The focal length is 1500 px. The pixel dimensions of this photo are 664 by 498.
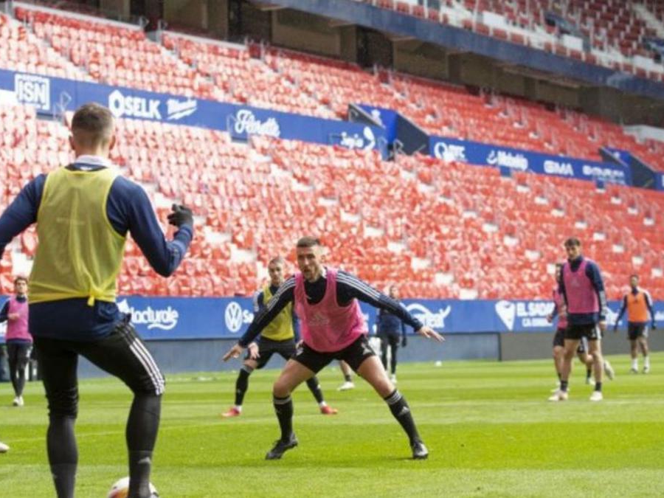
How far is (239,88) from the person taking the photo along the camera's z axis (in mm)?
49917

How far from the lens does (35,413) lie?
21.4 metres

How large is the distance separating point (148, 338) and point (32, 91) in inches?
331

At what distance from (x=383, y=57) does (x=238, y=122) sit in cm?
1778

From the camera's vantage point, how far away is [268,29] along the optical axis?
190 feet

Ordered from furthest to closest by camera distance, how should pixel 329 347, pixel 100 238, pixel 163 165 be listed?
pixel 163 165, pixel 329 347, pixel 100 238

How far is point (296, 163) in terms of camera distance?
47.7m

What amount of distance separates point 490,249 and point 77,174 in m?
44.2

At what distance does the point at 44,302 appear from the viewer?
27.7 ft

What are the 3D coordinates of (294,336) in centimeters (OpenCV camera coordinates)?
(-55, 128, 2186)

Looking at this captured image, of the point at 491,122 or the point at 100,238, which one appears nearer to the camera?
the point at 100,238

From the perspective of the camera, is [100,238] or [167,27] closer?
[100,238]

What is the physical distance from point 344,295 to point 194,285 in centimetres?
2562

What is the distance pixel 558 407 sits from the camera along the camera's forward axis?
805 inches

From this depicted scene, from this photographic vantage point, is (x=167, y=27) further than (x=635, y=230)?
No

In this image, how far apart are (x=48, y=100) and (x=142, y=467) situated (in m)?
33.0

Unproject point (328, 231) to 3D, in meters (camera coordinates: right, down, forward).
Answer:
(-0.10, -0.54, 45.66)

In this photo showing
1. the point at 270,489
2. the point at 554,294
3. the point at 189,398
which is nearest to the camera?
the point at 270,489

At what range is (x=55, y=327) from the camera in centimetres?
840

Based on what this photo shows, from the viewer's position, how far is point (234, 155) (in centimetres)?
4554

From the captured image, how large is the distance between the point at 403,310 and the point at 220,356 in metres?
26.3

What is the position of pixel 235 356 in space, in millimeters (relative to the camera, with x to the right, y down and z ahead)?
(-833, 932, 12955)

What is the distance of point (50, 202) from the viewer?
847 centimetres
